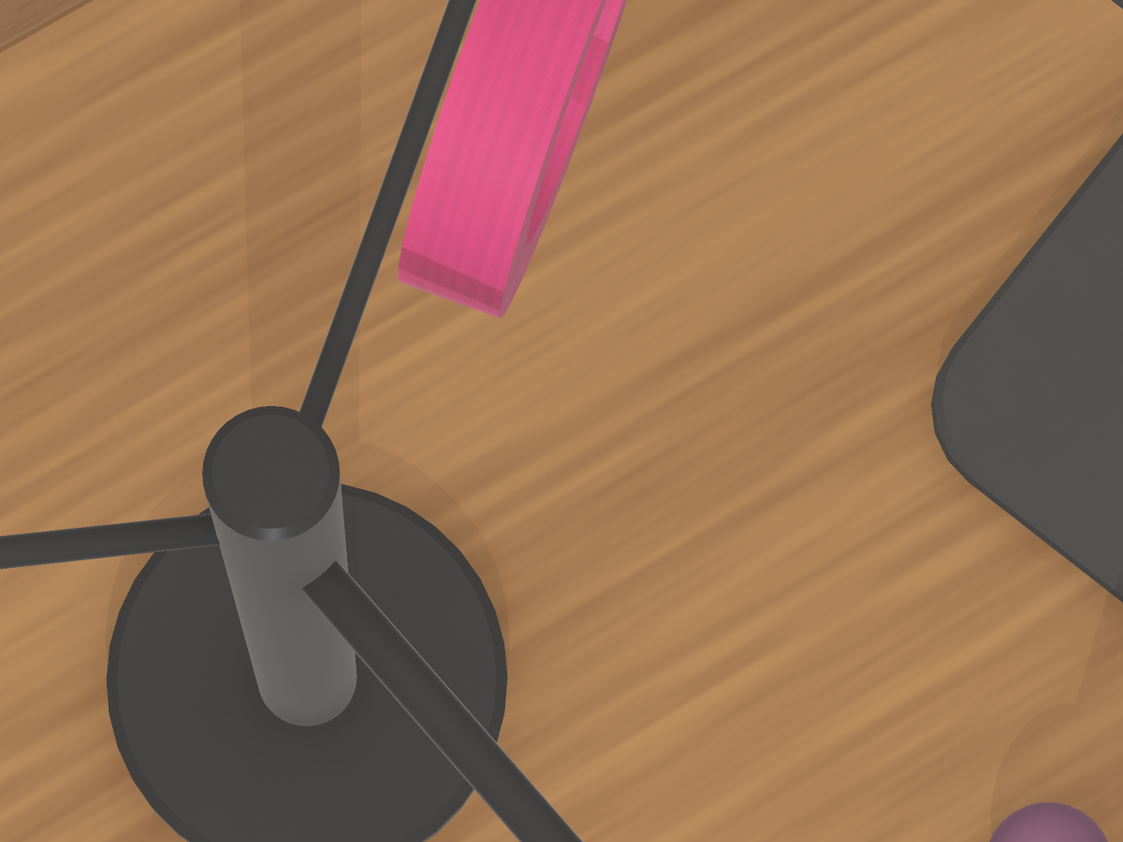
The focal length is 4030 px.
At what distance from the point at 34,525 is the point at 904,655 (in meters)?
0.233

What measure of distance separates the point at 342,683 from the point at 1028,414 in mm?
205

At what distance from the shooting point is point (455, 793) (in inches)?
41.04

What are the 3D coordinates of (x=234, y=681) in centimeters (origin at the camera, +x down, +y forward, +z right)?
(6.8, 104.6, -8.5)

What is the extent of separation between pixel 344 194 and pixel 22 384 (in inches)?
3.95

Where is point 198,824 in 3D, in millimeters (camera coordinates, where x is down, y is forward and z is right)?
(104, 1038, -93)

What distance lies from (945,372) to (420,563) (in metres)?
0.149

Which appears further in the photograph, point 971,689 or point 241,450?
point 971,689

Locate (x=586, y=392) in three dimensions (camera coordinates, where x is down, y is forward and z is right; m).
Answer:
(-0.008, 1.078, 0.007)

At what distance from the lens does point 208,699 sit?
3.427 feet

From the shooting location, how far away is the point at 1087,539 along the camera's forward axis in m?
1.066

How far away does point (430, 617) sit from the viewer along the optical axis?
1051 mm

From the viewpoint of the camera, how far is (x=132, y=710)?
104.3 centimetres

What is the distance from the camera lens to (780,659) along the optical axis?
1.067 m

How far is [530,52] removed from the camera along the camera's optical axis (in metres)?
0.846

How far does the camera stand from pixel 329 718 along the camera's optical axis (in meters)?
1.040

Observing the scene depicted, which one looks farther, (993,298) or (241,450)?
(993,298)

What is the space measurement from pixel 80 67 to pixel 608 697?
0.222 metres

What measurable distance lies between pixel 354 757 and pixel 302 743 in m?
0.014

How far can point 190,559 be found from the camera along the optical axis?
1.051m
